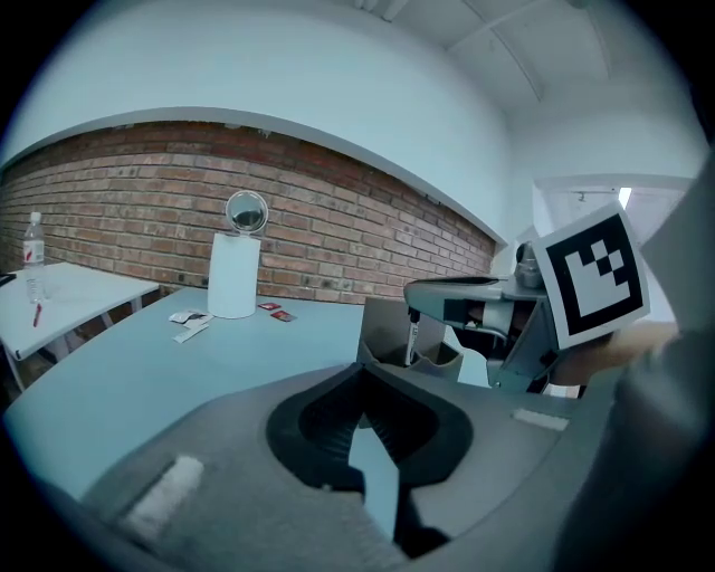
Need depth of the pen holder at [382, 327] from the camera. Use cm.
About 23.0 cm
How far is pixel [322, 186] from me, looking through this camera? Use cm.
About 63.3 cm
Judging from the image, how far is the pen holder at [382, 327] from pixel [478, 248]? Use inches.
About 53.1 in
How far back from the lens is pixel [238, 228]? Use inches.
About 17.5 in
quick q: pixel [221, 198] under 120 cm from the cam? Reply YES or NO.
YES
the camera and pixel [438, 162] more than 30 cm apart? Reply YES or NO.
YES
